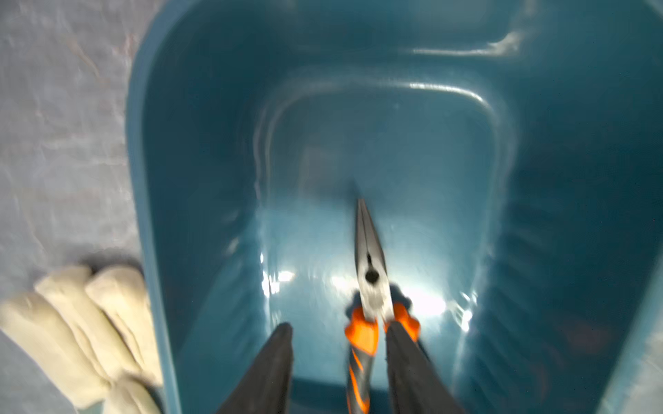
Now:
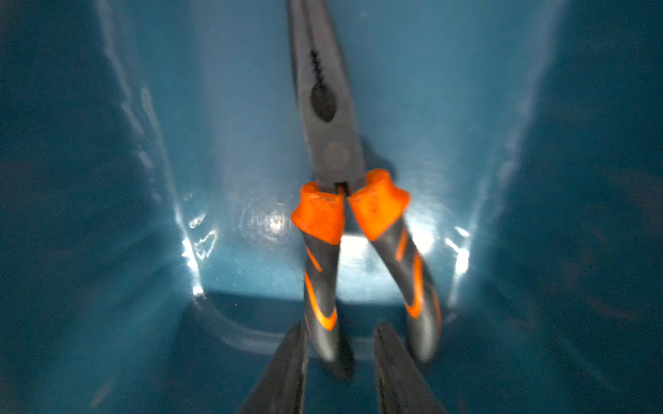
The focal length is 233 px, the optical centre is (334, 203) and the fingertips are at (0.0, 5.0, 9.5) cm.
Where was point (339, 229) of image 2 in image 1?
[375, 345]
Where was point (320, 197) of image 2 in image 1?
[365, 324]
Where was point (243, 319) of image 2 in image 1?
[296, 398]
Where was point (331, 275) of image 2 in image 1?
[369, 373]
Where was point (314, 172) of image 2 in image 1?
[363, 308]
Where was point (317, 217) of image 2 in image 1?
[363, 336]
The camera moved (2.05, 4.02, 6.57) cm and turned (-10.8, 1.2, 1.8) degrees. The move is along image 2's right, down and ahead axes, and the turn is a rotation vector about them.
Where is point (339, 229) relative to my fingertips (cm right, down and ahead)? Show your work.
Same point in image 1: (375, 345)
Lens distortion: small, but non-square pixels can throw off triangulation
Depth ≈ 8.5 cm
Right of the camera = (x − centre x) × depth / focal length = (339 − 334) × 8.5 / 233 = 0.2 cm
Down from the camera = (y − centre y) × depth / focal length = (229 − 203) × 8.5 / 233 = 0.9 cm
Offset = (right, down, depth) − fingertips = (0.2, 0.9, 8.5) − (0.0, 5.0, 9.5) = (0.2, -4.1, -1.0) cm
Between the fingers? no
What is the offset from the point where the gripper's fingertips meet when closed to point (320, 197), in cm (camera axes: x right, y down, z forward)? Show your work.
Same point in image 1: (365, 324)
Lens distortion: small, but non-square pixels can throw off triangulation
Depth ≈ 7.8 cm
Right of the camera = (x − centre x) × depth / focal length = (320 − 334) × 7.8 / 233 = -0.5 cm
Down from the camera = (y − centre y) × depth / focal length = (197 − 203) × 7.8 / 233 = -0.2 cm
Offset = (right, down, depth) − fingertips = (-0.5, -0.2, 7.8) − (0.0, 5.0, 9.5) = (-0.5, -5.2, -1.7) cm
Between the fingers? no
